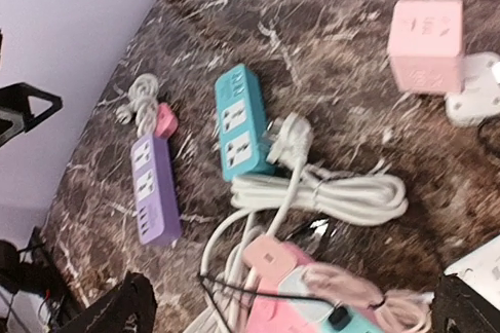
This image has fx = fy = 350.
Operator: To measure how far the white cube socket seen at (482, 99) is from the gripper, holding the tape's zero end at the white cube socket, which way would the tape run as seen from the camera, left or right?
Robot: left
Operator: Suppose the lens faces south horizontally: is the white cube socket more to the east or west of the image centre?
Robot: west
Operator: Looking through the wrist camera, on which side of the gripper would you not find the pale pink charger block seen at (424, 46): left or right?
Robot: left
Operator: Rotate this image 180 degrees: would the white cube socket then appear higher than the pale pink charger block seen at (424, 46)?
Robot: yes
